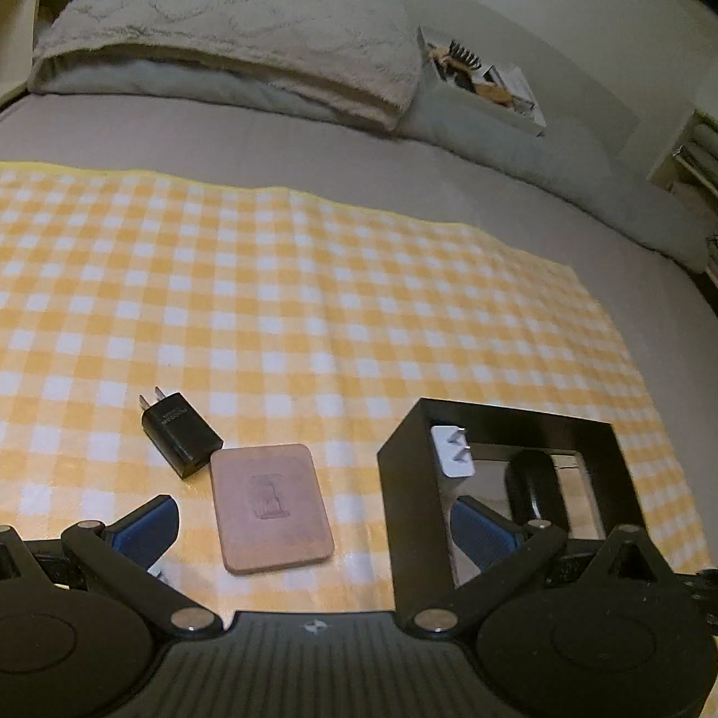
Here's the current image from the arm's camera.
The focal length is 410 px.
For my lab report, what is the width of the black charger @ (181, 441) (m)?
0.03 m, roughly.
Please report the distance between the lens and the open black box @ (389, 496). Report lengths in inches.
That's 10 in.
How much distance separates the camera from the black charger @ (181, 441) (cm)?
Somewhere near 23 cm.
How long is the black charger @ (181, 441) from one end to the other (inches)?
About 2 in.
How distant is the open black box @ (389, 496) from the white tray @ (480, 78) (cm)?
My estimate is 101 cm.
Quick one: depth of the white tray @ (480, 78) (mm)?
Roughly 696 mm.
